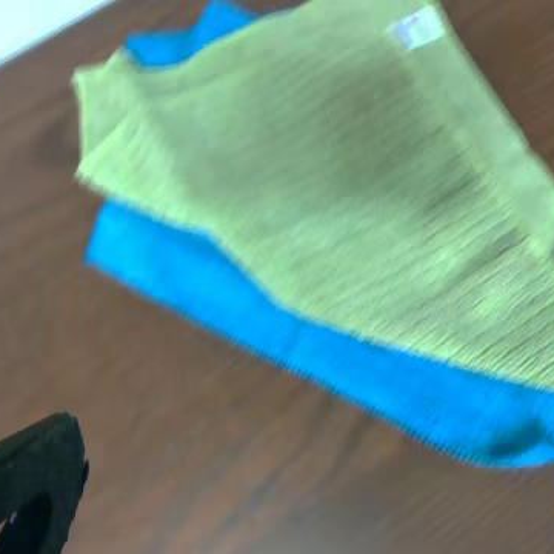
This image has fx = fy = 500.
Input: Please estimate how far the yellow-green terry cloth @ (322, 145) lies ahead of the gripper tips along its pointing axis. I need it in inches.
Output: 8.6 inches.
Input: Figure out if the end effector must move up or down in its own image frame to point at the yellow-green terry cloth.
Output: Go up.
